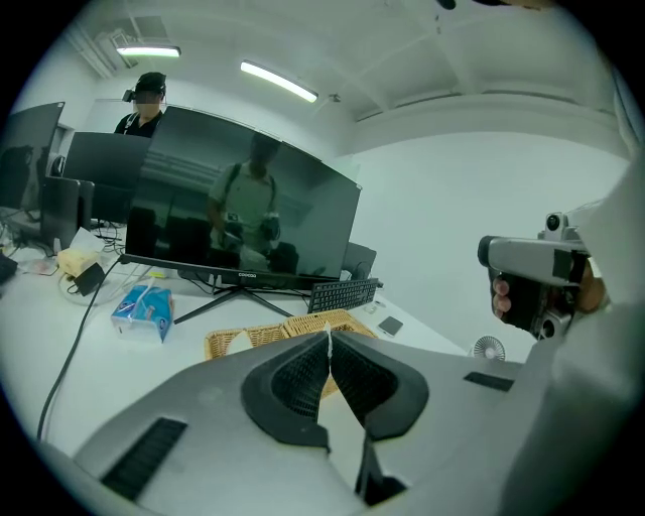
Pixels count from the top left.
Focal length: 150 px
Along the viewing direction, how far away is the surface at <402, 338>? 48.0 centimetres
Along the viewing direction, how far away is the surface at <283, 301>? 50.4 centimetres
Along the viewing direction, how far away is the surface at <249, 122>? 188.6 centimetres
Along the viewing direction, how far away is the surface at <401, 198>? 160.0 centimetres
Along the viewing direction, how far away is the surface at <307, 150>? 256.9 centimetres
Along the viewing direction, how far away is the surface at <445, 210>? 118.5 centimetres
